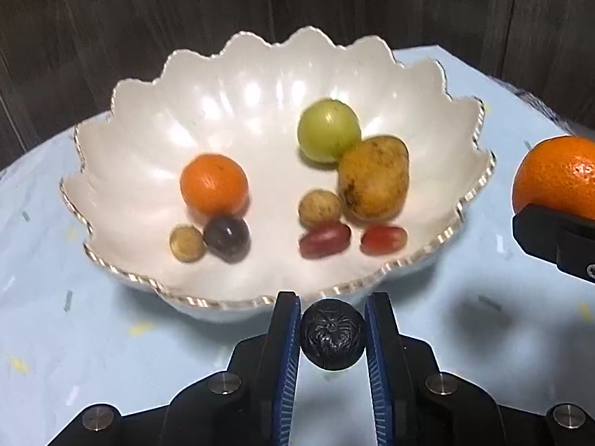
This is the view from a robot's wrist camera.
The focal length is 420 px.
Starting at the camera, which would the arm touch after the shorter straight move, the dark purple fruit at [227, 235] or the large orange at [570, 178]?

the large orange

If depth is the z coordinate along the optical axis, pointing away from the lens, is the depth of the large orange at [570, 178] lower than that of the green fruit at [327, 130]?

yes

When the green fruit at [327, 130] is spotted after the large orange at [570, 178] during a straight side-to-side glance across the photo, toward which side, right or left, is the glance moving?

left

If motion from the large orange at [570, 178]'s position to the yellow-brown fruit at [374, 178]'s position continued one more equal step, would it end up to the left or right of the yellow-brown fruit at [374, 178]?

left

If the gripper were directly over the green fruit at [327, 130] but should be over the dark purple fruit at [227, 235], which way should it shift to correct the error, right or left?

left

